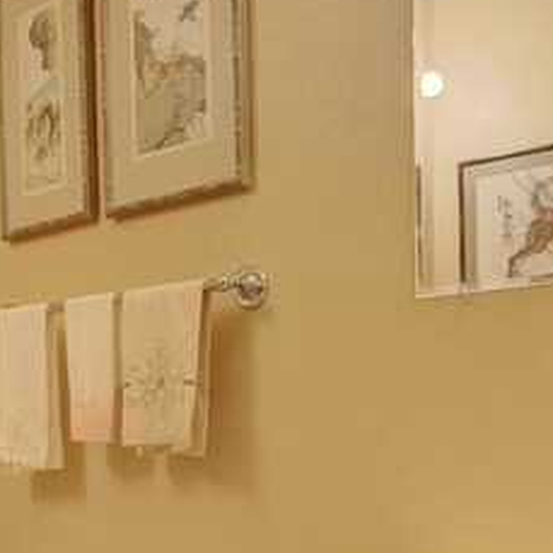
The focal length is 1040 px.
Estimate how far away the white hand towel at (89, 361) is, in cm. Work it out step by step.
Edges: (90, 295), (89, 444)
Actual span ~ 23.8 cm
Span in pixels = sqrt((90 - 89)**2 + (444 - 295)**2) = 149 px
Distance from the camera = focal length * actual span / span in pixels = 1040 * 23.8 / 149 = 166.1 cm
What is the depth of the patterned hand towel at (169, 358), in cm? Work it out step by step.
Edges: (164, 285), (159, 451)
Actual span ~ 24.8 cm
Span in pixels = sqrt((164 - 159)**2 + (451 - 285)**2) = 166 px
Distance from the camera = focal length * actual span / span in pixels = 1040 * 24.8 / 166 = 155.4 cm
